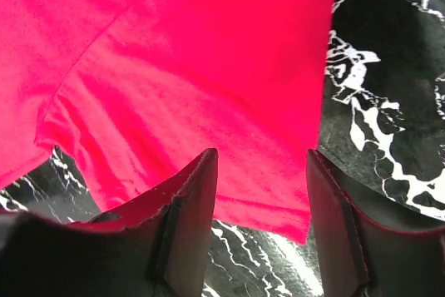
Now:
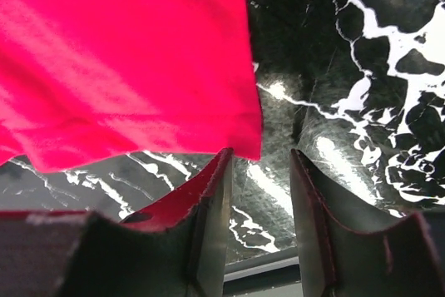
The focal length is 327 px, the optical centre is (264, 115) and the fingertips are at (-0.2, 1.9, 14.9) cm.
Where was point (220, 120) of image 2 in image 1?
[280, 210]
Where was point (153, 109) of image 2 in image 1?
[234, 194]
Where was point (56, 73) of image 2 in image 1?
[174, 160]
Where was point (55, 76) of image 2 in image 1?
[172, 162]
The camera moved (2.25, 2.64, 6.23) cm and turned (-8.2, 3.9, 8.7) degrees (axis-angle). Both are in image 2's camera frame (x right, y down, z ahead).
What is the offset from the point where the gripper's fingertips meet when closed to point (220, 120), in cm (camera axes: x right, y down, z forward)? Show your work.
Same point in image 1: (280, 210)
Lens distortion: small
Without the rotation = (280, 210) rotated by (8.2, -3.9, -8.7) degrees = (268, 159)
Shift in x = 268 - 220 = 48 px
Pixels from centre = 268 - 264 = 4 px
Depth = (focal length * move right - pixels from centre * move ahead) / shift = (327 * 2.25 - 4 * 6.23) / 48 = (735.75 - 24.92) / 48 = 710.83 / 48 = 14.8 cm
Right of the camera = (x - centre x) * depth / focal length = (220 - 264) * 14.8 / 327 = -2.0 cm
Down from the camera = (y - centre y) * depth / focal length = (120 - 115) * 14.8 / 327 = 0.2 cm
Offset = (right, down, depth) - fingertips = (-2.0, 0.2, 14.8) - (-0.2, 1.9, 14.9) = (-1.8, -1.7, -0.1) cm
Would the fingertips close on that exact spot? maybe
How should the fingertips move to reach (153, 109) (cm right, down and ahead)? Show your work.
Same point in image 1: (234, 194)
Lens distortion: small
Without the rotation = (234, 194) rotated by (8.2, -3.9, -8.7) degrees = (221, 152)
Shift in x = 221 - 153 = 68 px
Pixels from centre = 221 - 264 = -43 px
Depth = (focal length * move right - pixels from centre * move ahead) / shift = (327 * 2.25 - (-43) * 6.23) / 68 = (735.75 - (-267.89)) / 68 = 1003.64 / 68 = 14.8 cm
Right of the camera = (x - centre x) * depth / focal length = (153 - 264) * 14.8 / 327 = -5.0 cm
Down from the camera = (y - centre y) * depth / focal length = (109 - 115) * 14.8 / 327 = -0.3 cm
Offset = (right, down, depth) - fingertips = (-5.0, -0.3, 14.8) - (-0.2, 1.9, 14.9) = (-4.8, -2.2, -0.1) cm
Would the fingertips close on that exact spot? no
